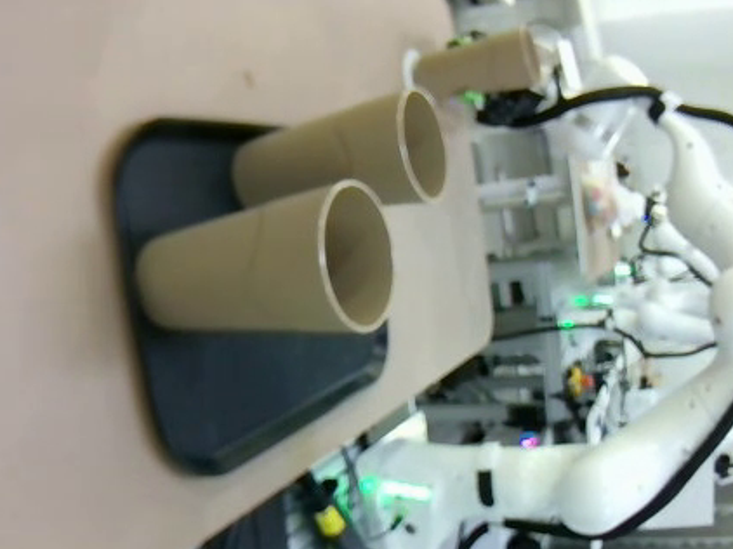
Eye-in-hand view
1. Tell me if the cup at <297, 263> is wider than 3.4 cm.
Yes.
